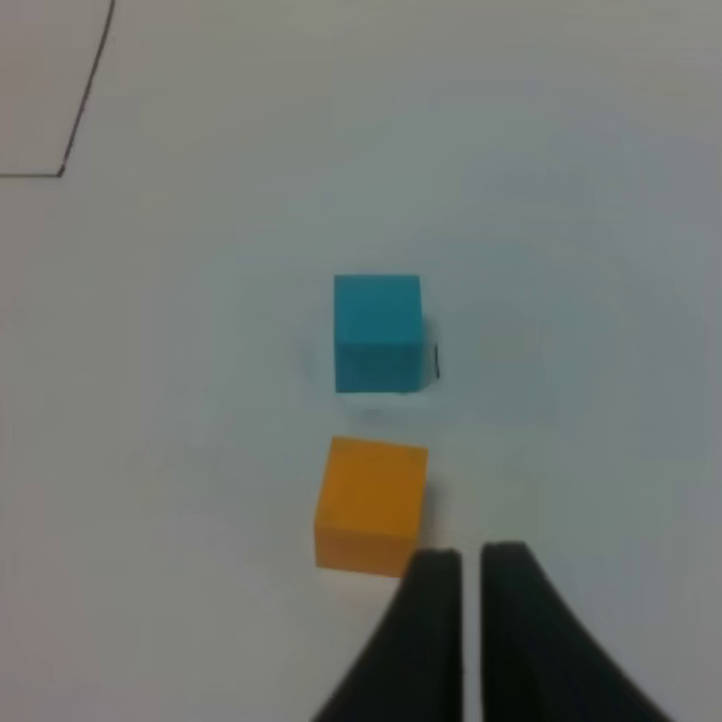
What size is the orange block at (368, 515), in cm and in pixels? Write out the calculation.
Real size ≈ 5.4 cm
Opposite edges: (361, 572), (378, 442)
Apparent size = sqrt((378 - 361)^2 + (572 - 442)^2) = 131 px
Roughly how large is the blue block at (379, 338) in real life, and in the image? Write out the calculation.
Real size ≈ 5.5 cm
Opposite edges: (379, 276), (379, 391)
Apparent size = 391 - 276 = 115 px
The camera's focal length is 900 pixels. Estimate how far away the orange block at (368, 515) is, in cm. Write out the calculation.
Distance from the camera = focal length * real size / apparent size = 900 * 5.4 / 131 = 37.1 cm
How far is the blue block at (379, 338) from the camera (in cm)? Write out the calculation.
Distance from the camera = focal length * real size / apparent size = 900 * 5.5 / 115 = 43.0 cm
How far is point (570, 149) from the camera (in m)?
0.55
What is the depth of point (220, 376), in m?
0.43
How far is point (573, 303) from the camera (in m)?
0.48
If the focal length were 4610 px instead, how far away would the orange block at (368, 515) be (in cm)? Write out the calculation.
Distance from the camera = focal length * real size / apparent size = 4610 * 5.4 / 131 = 190.0 cm
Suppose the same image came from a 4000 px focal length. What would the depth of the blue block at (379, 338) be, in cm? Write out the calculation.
Distance from the camera = focal length * real size / apparent size = 4000 * 5.5 / 115 = 191.3 cm
